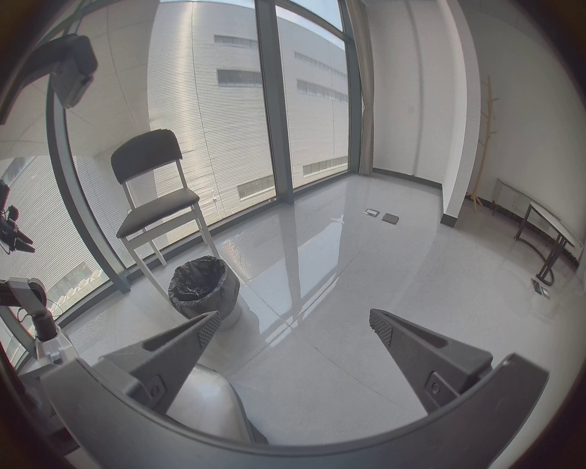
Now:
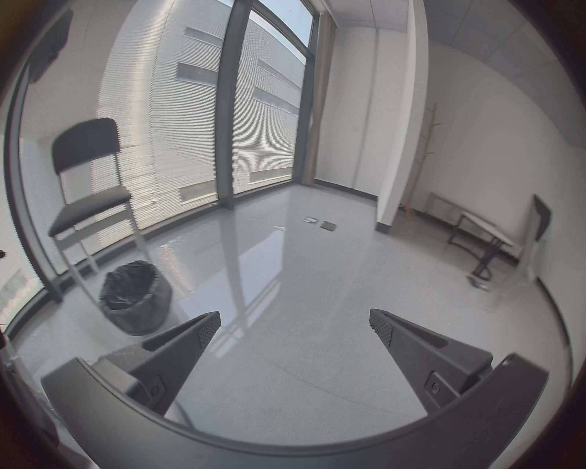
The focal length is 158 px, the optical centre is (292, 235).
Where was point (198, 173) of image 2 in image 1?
[255, 170]
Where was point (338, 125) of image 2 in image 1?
[391, 107]
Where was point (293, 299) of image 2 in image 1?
[351, 295]
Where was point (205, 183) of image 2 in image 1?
[261, 179]
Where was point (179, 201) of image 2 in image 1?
[238, 197]
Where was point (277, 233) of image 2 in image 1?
[334, 225]
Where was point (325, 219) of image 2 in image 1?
[386, 211]
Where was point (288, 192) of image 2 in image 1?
[345, 183]
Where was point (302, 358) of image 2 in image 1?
[354, 355]
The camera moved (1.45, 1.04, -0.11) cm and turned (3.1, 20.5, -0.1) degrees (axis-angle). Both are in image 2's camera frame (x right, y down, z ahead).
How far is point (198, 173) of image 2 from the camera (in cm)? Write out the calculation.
Same point in image 1: (255, 170)
Lens distortion: too large to triangulate
Estimated depth ~ 114.1 cm
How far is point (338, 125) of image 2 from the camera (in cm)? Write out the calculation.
Same point in image 1: (391, 107)
Lens distortion: too large to triangulate
Estimated depth ~ 213.0 cm
